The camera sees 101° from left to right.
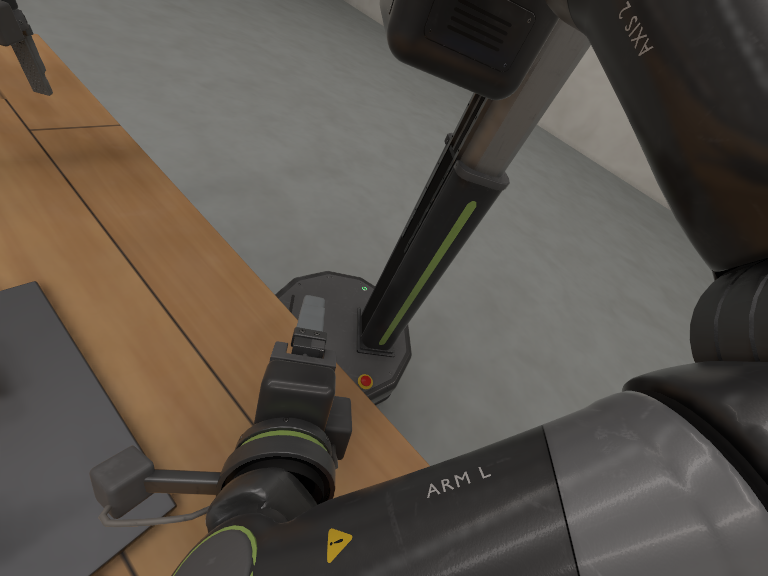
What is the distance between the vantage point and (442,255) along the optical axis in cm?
72.0

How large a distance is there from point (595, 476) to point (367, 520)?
0.284ft

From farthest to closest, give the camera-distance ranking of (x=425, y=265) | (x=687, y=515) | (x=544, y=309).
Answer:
(x=544, y=309), (x=425, y=265), (x=687, y=515)

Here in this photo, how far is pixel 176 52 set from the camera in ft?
8.173

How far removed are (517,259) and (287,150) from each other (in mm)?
1760

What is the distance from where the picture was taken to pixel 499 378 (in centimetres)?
149.3

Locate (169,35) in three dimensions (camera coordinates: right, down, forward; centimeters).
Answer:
(-179.5, -211.3, 264.4)

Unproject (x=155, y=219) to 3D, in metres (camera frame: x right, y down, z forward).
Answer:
(-0.319, -0.096, 0.441)

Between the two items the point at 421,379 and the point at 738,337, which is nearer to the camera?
the point at 738,337

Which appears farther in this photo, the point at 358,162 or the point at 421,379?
the point at 358,162

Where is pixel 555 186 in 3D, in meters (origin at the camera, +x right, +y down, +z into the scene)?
(1.919, -1.136, 3.534)

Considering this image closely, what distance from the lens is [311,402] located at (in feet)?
0.672

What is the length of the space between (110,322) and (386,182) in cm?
215.4

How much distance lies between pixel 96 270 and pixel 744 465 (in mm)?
529

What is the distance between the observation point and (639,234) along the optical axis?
11.367ft

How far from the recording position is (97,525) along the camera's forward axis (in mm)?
236

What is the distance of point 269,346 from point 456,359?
1226 mm

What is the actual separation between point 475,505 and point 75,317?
0.416 metres

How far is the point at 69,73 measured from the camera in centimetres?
58.5

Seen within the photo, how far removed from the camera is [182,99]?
2093mm

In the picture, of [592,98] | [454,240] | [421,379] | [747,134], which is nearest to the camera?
[747,134]

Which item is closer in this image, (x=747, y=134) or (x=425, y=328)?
(x=747, y=134)

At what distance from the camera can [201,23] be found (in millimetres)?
3052
